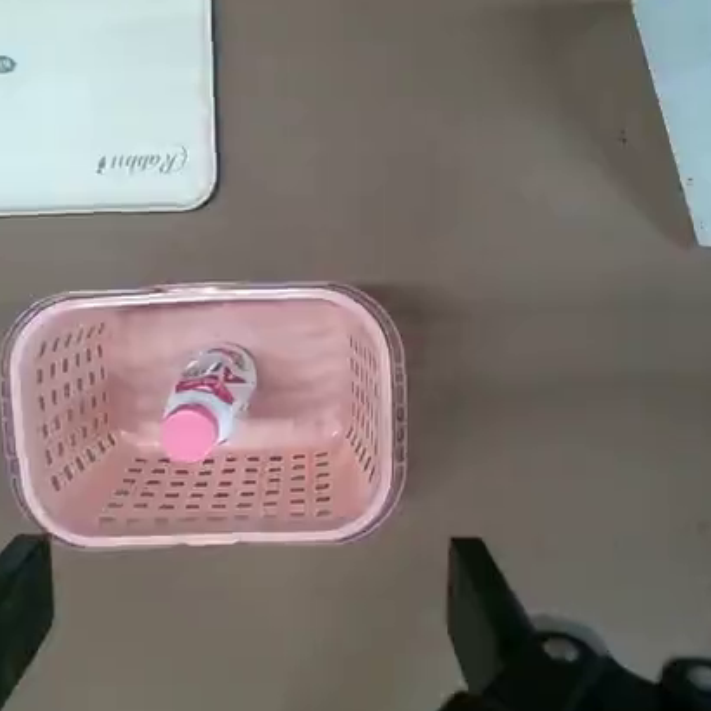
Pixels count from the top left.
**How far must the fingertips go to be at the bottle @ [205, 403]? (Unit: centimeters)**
32.1 centimeters

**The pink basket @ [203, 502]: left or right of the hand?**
left

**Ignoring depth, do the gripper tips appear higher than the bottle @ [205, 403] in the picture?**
no

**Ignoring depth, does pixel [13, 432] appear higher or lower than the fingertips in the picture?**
higher

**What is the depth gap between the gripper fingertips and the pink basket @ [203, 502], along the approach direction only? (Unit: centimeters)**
40.1 centimeters

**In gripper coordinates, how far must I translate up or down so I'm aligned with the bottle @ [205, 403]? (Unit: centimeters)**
down 4.2 centimeters

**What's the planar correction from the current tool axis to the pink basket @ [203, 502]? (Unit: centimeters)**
left 7.3 centimeters, then down 14.9 centimeters

